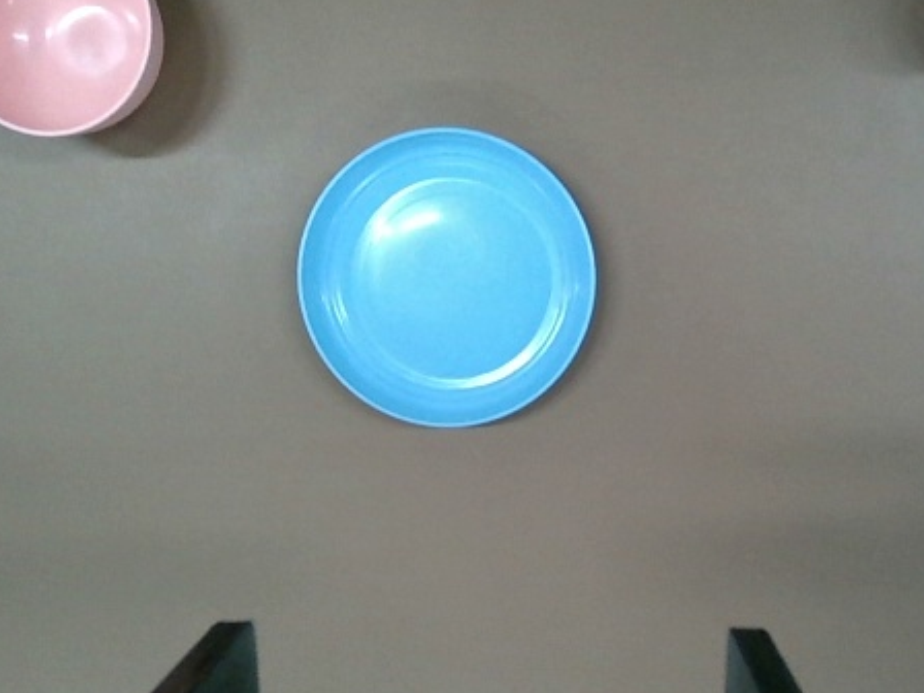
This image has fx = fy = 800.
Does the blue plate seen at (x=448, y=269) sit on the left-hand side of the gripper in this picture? Yes.
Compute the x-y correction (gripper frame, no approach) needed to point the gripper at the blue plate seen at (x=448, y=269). 56 millimeters left, then 74 millimeters up.
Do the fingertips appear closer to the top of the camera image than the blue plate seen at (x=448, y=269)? No.
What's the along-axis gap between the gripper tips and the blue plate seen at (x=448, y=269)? About 393 millimeters.
